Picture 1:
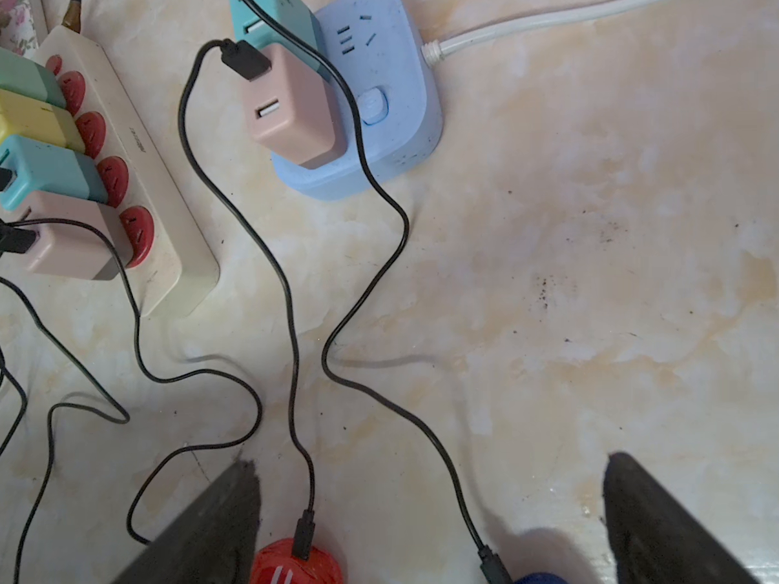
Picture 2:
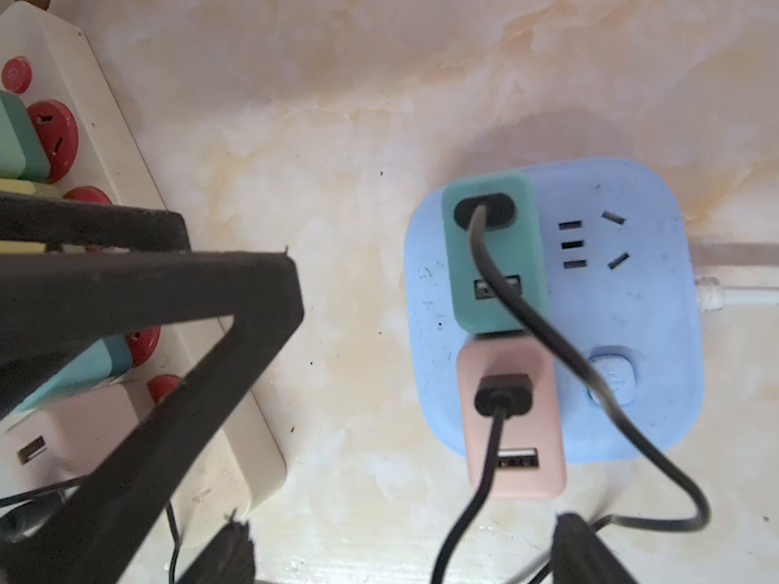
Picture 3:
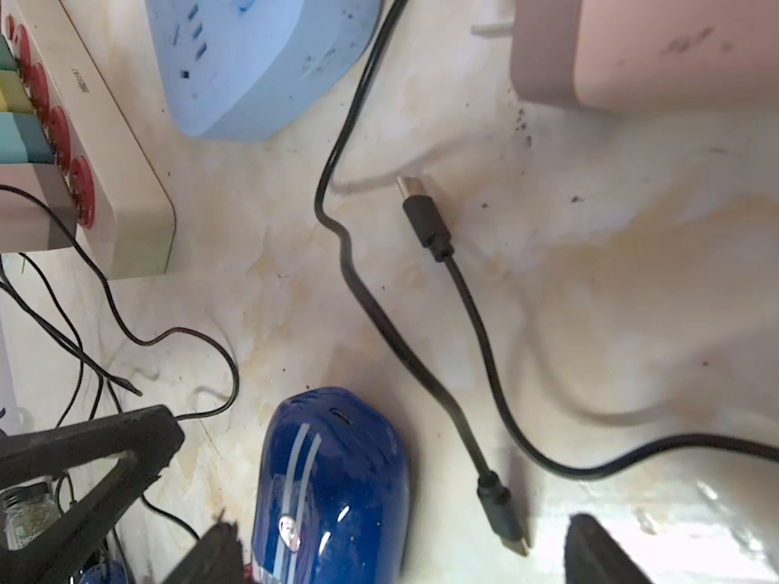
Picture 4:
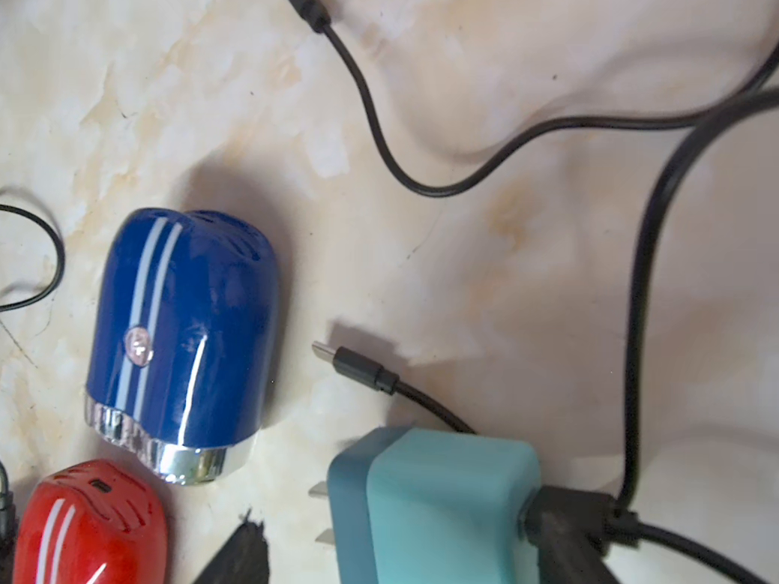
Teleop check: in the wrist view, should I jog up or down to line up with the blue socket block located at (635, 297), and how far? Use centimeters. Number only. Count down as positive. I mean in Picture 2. -0.2
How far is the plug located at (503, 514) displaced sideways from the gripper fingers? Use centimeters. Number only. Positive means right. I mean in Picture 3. 2.6
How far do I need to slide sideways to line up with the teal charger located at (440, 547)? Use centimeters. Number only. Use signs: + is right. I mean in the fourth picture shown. 0.7
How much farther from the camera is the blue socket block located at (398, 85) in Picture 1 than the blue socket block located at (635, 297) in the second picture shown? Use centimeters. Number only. 5.7
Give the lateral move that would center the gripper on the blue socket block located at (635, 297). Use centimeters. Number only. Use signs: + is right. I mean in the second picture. 7.8
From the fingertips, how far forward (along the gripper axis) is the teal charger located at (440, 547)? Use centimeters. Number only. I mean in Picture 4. 0.7
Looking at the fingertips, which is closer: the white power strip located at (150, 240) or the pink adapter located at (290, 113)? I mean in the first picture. pink adapter
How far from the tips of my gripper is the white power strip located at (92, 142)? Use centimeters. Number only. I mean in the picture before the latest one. 27.2
